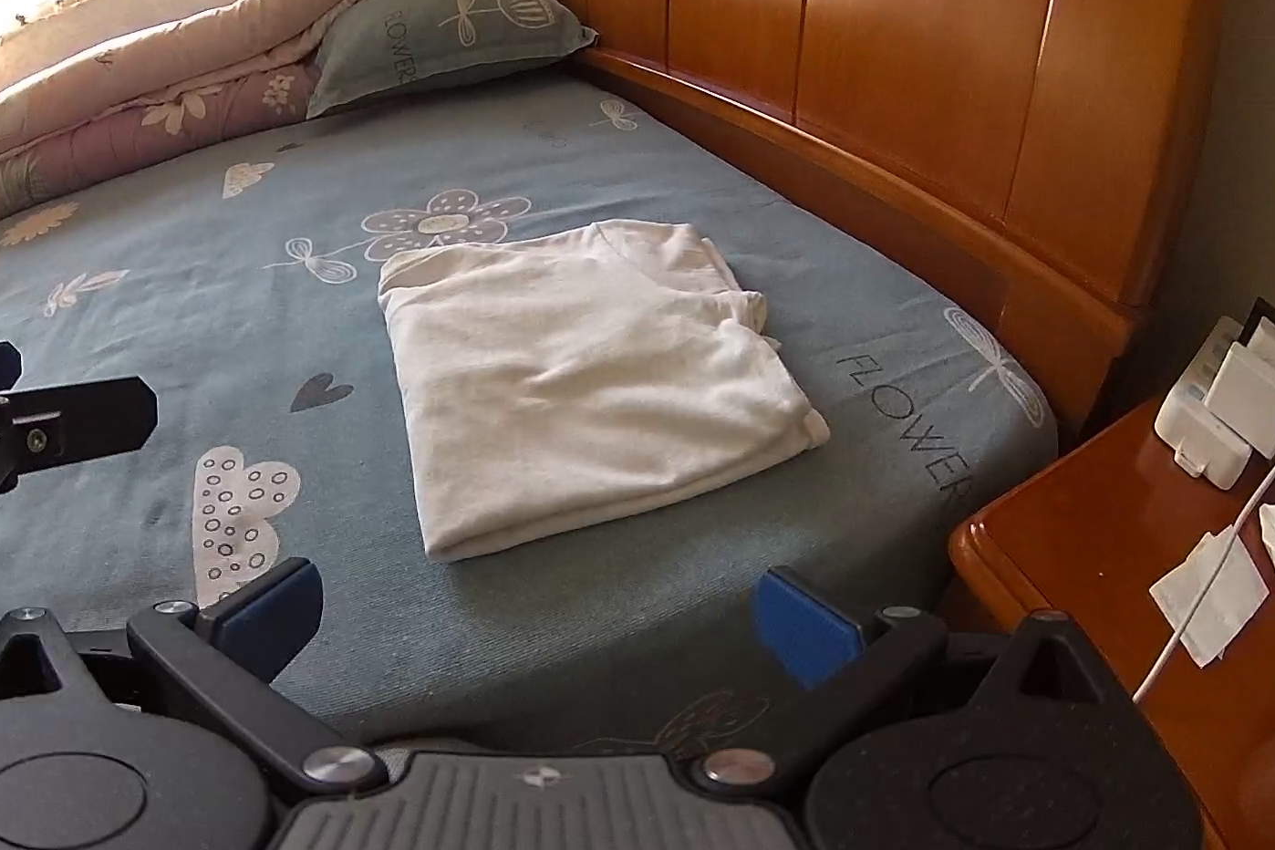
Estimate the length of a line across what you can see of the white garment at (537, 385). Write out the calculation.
Real size ≈ 19.5 cm
Edge pixels: (404, 410), (772, 343)
Size in pixels = √((772 − 404)² + (410 − 343)²) = 374 px
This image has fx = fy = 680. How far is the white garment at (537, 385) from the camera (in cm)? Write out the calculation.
Depth = focal length × real size / size in pixels = 680 × 19.5 / 374 = 35.5 cm
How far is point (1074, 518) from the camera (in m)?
0.251
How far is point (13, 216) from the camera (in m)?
0.880
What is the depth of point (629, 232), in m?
0.474
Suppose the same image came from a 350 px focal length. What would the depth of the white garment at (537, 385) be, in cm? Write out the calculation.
Depth = focal length × real size / size in pixels = 350 × 19.5 / 374 = 18.2 cm
